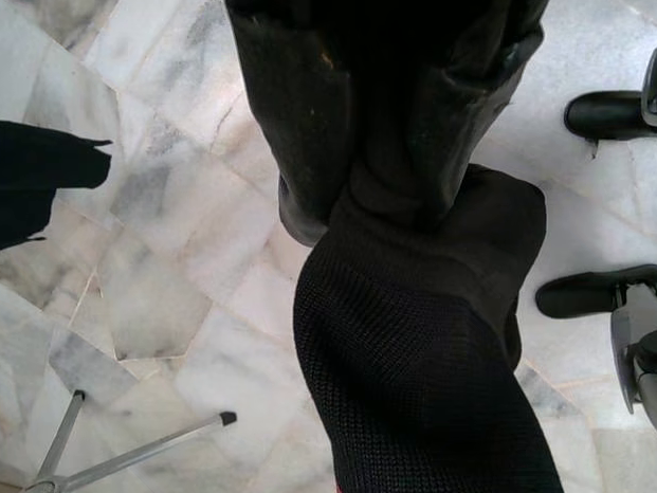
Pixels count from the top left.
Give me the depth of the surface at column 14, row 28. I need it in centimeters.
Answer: I'd estimate 94.2cm.
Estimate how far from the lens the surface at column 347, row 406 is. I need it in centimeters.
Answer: Close to 7.3cm.
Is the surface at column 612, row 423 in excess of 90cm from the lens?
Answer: no
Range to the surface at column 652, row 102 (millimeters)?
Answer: Depth: 375mm.
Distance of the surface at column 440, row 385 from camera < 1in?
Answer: no
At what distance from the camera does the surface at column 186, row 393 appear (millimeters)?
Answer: The camera is 961mm from the surface at column 186, row 393.
